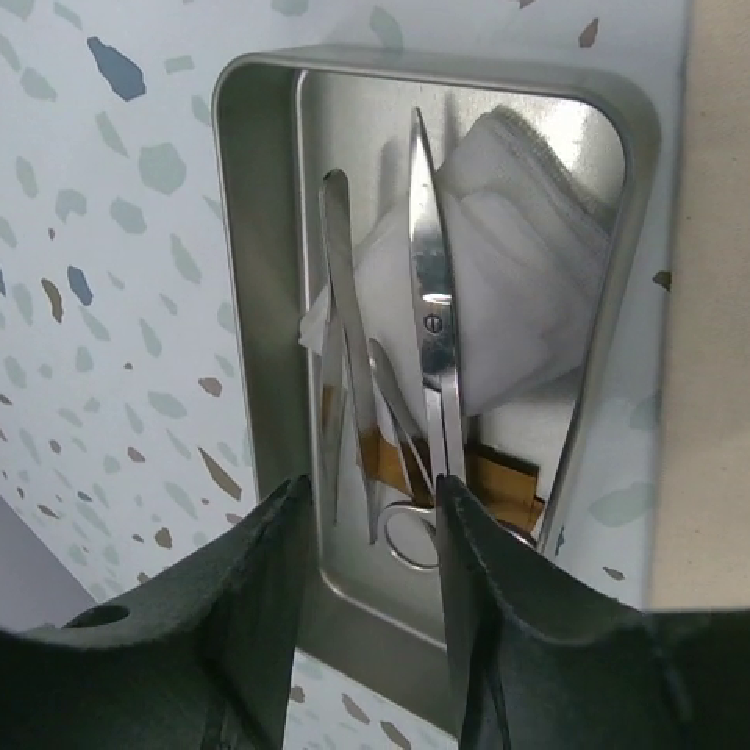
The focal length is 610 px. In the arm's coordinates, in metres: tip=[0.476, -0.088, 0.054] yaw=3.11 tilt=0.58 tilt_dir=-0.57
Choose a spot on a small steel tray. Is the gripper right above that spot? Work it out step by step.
Small steel tray: at (299, 113)
Spot straight below the gripper: (422, 428)
Gap right in the image ≈ -0.040 m
Gap up in the image ≈ 0.076 m
Image right, in the arm's axes = (cos(yaw), sin(yaw)) = (cos(3.11), sin(3.11)) = (-1.000, 0.032)
Image up, in the arm's axes = (-sin(yaw), cos(yaw)) = (-0.032, -1.000)
Move = gap right × image right + gap up × image up = -0.040 × (-1.000, 0.032) + 0.076 × (-0.032, -1.000) = (0.038, -0.077) m
Target = tip + move = (0.476, -0.088) + (0.038, -0.077) = (0.514, -0.165) m
Distance to move = √(0.038² + (-0.077)²) = 0.086 m
Lined up (within 0.02 m)? 0.086 ≥ 0.02, so no
